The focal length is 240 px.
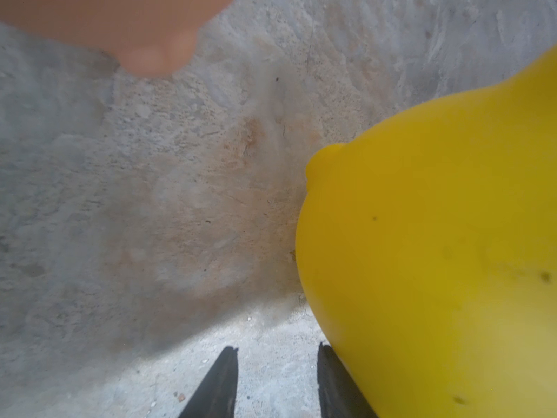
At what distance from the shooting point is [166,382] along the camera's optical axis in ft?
0.340

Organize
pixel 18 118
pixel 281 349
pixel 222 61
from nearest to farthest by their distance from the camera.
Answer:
pixel 18 118 < pixel 222 61 < pixel 281 349

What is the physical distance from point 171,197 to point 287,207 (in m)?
0.054

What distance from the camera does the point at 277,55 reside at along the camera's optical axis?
0.112 meters

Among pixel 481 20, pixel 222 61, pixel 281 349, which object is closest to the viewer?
pixel 222 61

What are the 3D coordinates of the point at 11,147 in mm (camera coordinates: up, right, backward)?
(19, -89, -79)

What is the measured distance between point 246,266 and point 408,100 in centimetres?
13.4

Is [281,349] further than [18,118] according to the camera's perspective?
Yes

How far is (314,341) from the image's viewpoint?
13.4cm

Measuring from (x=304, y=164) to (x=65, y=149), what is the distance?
0.317 feet

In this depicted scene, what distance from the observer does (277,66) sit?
0.113 metres

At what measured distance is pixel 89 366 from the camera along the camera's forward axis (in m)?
0.092

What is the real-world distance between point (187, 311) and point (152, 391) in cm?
3.6

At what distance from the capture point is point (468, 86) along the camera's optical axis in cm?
16.8

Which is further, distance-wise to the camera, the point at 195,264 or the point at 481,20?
the point at 481,20

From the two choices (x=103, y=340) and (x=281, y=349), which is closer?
(x=103, y=340)

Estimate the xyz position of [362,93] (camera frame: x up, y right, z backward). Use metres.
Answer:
(0.060, 0.047, -0.133)

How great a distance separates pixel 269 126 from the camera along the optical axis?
11.4cm

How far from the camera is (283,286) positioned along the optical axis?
12.3 cm

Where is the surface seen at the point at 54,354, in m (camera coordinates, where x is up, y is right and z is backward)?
(-0.052, -0.085, -0.087)

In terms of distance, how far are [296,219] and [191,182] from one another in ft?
0.176

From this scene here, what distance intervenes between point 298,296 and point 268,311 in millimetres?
18

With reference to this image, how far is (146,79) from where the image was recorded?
92 millimetres
